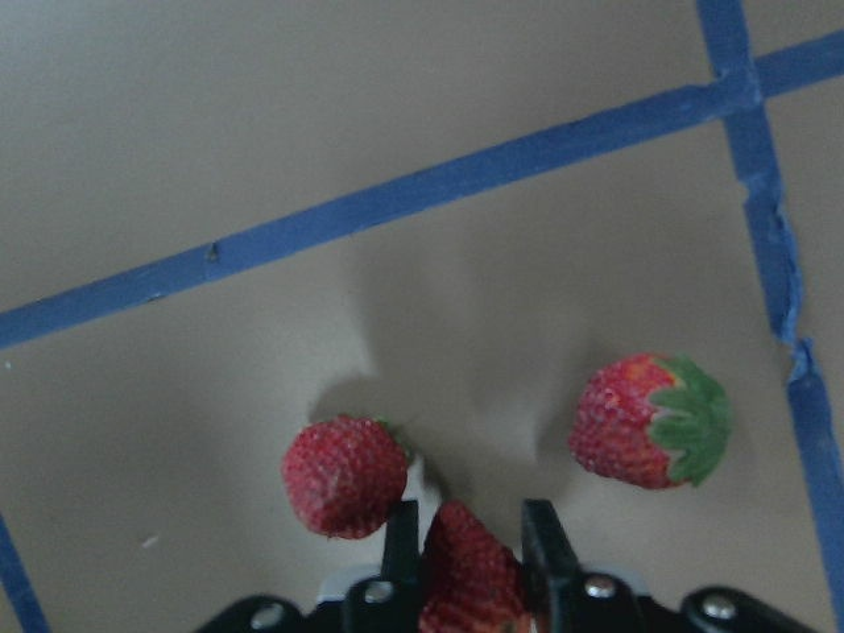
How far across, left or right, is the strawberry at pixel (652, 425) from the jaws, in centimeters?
right by 3.8
